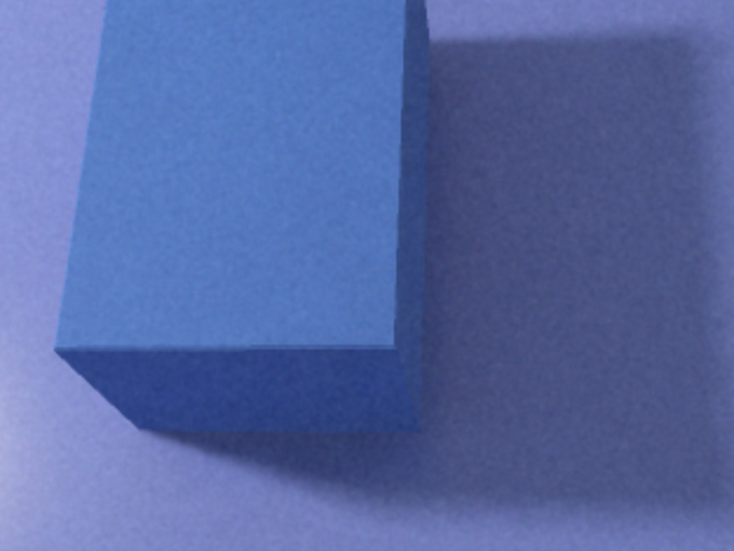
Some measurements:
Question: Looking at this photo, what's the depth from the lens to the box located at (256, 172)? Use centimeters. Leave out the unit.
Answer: 26.0

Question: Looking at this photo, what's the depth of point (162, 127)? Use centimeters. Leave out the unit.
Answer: 26.9

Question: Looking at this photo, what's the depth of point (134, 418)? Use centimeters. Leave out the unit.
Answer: 29.5

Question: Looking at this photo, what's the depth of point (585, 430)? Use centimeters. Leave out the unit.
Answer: 29.1

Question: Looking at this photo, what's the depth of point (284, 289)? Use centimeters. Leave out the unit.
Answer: 24.6

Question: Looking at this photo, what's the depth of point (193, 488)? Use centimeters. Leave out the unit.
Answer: 29.7

